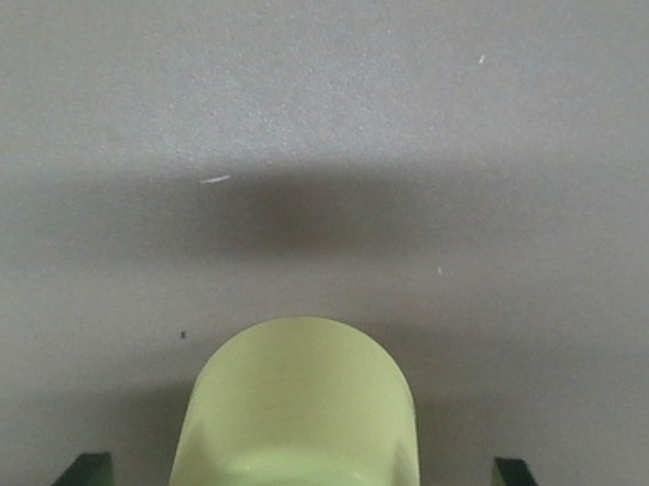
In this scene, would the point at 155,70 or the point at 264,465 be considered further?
the point at 155,70

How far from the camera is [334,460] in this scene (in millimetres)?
134

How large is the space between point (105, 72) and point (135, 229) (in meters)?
0.051

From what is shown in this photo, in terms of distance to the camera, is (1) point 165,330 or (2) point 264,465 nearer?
(2) point 264,465

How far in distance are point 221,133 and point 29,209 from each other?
6.7 cm

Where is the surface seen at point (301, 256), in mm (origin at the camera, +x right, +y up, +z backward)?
(-7, -4, -211)

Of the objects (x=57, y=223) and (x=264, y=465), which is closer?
(x=264, y=465)

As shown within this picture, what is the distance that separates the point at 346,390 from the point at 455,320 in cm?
6.5

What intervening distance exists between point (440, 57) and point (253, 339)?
0.106 meters

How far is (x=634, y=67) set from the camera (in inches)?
8.05

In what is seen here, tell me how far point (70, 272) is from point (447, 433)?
5.36 inches

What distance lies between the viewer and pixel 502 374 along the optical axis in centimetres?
21.5

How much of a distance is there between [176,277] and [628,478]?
17.0cm

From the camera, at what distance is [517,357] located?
215mm

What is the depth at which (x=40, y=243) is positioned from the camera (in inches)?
8.28

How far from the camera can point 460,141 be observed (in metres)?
0.207

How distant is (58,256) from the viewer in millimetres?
211

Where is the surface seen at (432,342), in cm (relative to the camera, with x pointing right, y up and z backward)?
(3.6, -3.3, -21.4)

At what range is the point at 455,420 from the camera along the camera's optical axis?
0.217 meters

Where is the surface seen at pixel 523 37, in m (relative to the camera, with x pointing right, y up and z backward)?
(0.064, 0.066, -0.204)

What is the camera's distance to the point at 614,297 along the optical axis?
0.697ft
